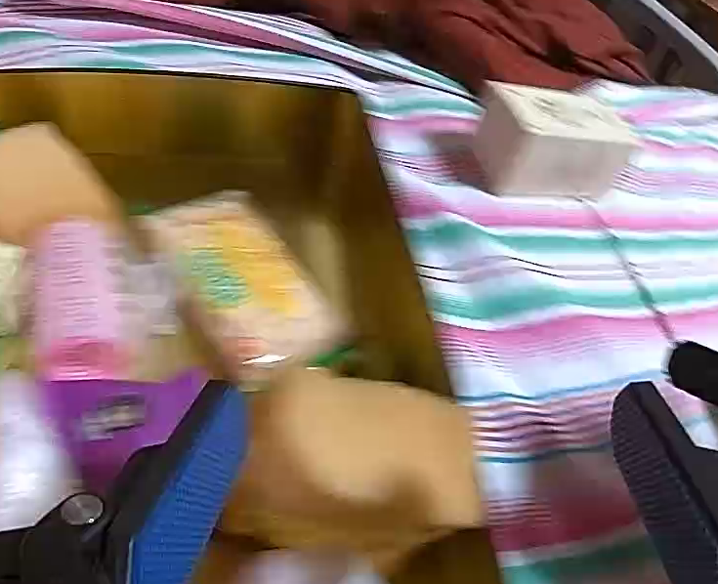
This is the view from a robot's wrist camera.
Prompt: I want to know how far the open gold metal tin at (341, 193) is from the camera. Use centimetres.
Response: 31.1 centimetres.

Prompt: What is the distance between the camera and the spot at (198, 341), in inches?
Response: 9.1 inches.

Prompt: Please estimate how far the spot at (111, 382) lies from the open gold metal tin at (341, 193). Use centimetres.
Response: 16.5 centimetres.

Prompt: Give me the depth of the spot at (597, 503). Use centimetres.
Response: 22.9 centimetres.

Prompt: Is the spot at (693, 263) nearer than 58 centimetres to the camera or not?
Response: Yes.

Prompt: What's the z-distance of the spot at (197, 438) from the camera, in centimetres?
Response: 10.3 centimetres.

